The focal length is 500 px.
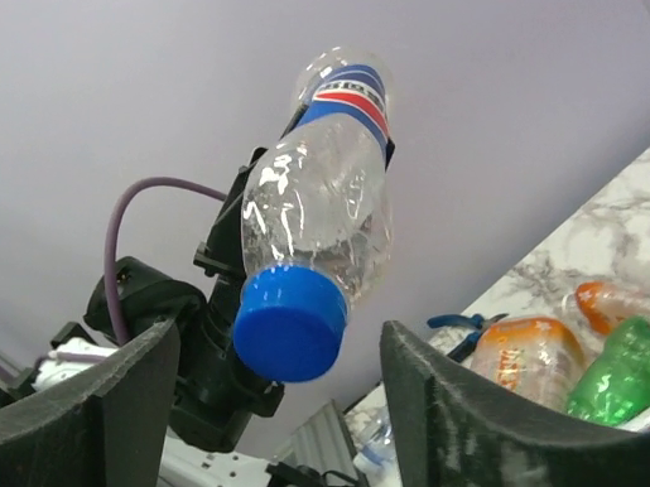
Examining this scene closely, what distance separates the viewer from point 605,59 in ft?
2.485

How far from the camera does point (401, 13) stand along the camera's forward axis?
0.692m

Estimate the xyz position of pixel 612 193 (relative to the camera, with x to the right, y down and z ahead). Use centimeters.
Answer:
(41.0, -7.0, 72.7)

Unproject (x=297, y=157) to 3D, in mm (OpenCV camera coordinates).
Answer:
(-9, -29, 166)

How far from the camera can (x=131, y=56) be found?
2.105ft

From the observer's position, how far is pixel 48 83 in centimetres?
63.1

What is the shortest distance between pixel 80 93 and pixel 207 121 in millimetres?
168

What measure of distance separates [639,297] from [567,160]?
358 millimetres

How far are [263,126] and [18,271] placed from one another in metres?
0.405

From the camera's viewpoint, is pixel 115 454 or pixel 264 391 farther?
pixel 264 391

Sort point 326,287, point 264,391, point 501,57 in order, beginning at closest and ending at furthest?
point 326,287 → point 264,391 → point 501,57

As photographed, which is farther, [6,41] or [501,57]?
[501,57]

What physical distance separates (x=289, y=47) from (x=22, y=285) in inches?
19.86

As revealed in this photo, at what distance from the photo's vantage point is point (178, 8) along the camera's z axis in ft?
2.097

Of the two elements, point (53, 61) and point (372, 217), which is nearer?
point (372, 217)

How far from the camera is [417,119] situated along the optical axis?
72.8cm

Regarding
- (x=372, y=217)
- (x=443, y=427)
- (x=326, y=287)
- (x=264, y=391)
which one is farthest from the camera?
(x=264, y=391)

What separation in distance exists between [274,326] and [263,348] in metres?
0.010

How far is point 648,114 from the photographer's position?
2.588ft

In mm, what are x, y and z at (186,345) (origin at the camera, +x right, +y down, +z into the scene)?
(-95, 69, 330)

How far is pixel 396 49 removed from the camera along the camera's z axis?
70.1cm

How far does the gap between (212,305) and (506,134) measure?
599 mm

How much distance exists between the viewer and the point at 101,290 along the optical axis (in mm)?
313
